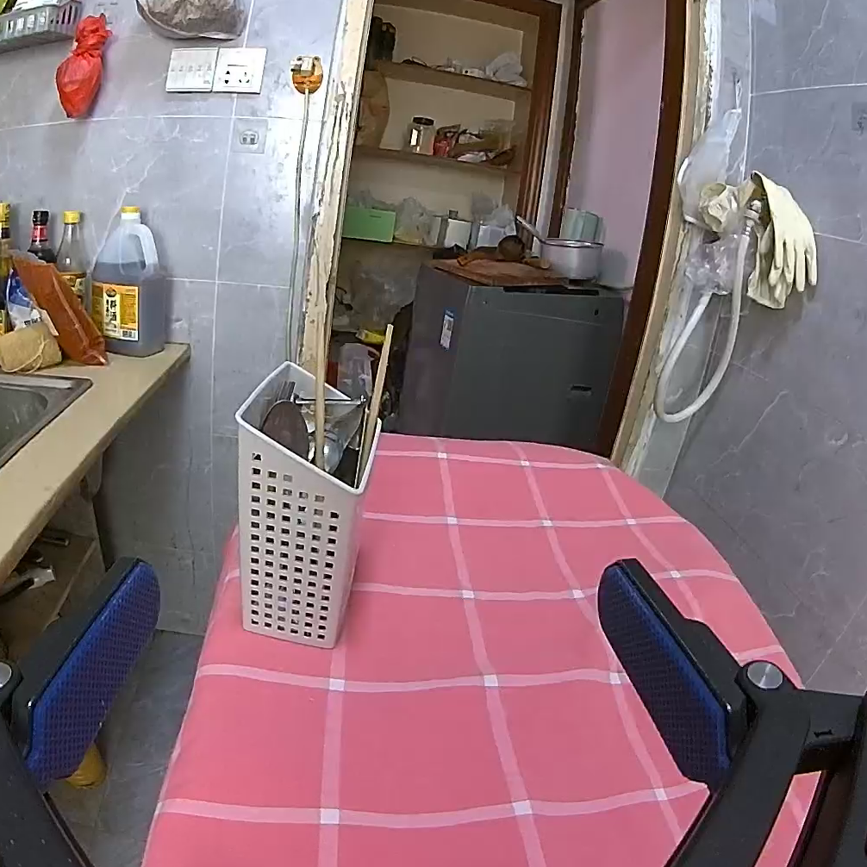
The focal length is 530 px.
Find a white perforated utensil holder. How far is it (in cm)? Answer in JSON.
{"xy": [299, 520], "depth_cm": 31.3}
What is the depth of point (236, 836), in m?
0.198
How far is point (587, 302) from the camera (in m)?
1.361
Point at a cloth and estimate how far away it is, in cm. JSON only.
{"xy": [466, 765], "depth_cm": 25.6}
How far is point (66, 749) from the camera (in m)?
0.061
